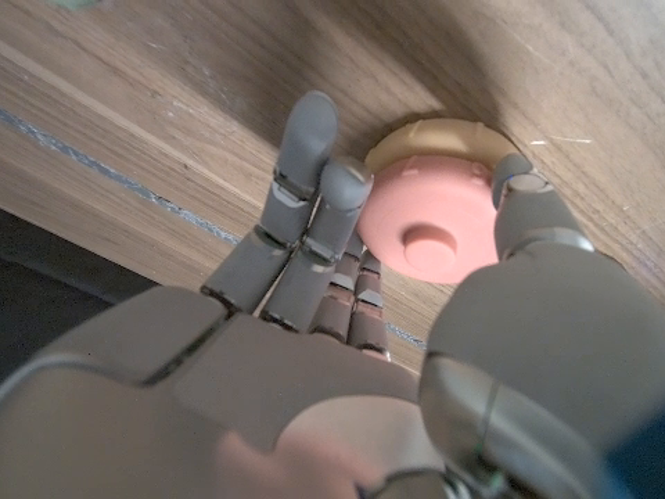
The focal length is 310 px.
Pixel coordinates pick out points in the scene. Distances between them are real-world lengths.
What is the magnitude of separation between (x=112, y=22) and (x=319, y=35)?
4.25 inches

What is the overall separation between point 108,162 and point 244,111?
0.514 ft

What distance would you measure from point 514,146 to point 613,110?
36 mm

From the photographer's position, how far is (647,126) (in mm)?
116

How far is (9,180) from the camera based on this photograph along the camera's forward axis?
359 millimetres

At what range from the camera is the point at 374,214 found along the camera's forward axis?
143mm

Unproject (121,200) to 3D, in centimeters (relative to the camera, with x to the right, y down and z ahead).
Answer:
(-19.9, -4.3, 31.1)

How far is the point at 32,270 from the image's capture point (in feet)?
1.43

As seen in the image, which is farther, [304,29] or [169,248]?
[169,248]

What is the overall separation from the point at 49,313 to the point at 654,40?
1.957 ft

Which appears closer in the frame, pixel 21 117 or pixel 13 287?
pixel 21 117

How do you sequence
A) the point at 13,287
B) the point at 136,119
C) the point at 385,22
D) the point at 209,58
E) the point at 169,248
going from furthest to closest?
the point at 13,287 > the point at 169,248 > the point at 136,119 > the point at 209,58 > the point at 385,22

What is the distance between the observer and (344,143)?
17.2cm

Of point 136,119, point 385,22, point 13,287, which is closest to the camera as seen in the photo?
point 385,22

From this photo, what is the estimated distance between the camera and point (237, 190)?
0.787 feet

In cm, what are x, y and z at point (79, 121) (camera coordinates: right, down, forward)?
(-17.7, -8.3, 23.5)

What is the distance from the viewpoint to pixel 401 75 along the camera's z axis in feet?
0.44

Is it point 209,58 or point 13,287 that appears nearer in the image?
point 209,58

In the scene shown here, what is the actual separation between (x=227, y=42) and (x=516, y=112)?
13.3 centimetres

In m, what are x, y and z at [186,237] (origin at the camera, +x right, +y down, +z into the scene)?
(-0.151, -0.011, 0.335)

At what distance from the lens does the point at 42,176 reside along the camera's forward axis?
0.33 metres

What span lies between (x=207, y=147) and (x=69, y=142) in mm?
130

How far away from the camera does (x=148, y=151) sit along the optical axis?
0.24 m
